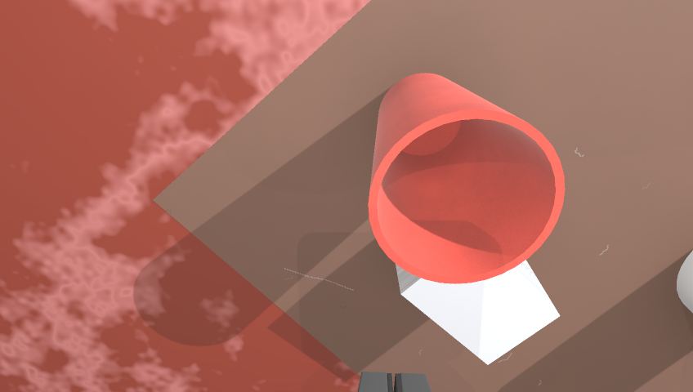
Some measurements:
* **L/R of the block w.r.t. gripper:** right
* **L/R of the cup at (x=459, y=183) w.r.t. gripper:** right
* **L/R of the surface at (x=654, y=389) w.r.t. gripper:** right
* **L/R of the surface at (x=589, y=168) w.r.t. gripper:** right
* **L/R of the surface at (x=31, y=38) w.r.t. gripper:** left
